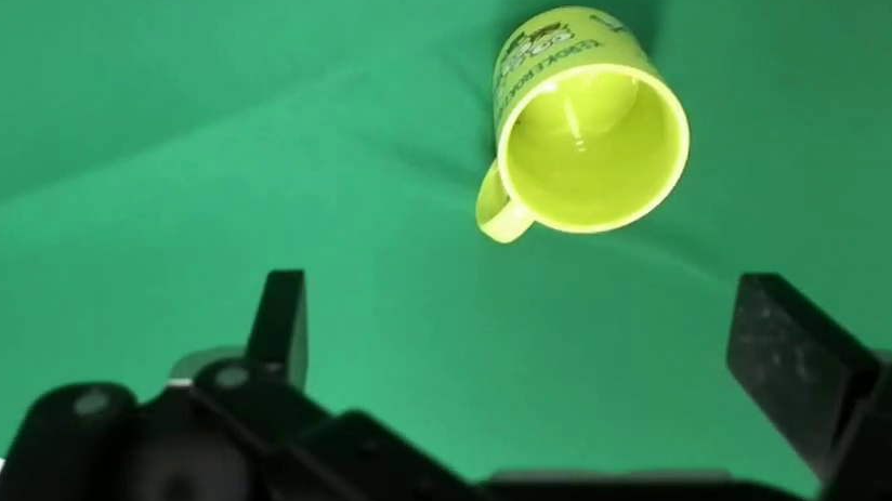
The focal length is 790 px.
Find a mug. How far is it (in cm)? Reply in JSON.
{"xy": [592, 144], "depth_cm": 44.0}
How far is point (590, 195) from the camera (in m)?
0.400
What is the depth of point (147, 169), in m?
0.501
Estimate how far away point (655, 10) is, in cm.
42.8
